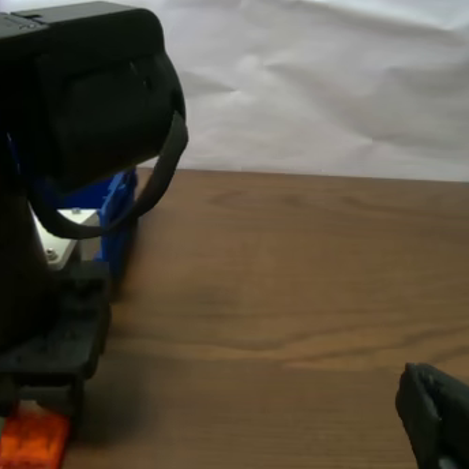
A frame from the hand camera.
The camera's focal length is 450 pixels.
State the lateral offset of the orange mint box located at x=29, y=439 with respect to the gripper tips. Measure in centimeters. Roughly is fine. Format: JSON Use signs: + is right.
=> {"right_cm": -9}
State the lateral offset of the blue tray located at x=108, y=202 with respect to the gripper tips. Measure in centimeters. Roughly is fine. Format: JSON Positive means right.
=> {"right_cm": -8}
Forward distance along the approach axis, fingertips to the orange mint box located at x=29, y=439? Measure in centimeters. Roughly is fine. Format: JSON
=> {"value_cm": 9}
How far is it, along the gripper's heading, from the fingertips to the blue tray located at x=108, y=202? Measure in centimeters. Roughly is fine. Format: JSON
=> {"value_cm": 25}
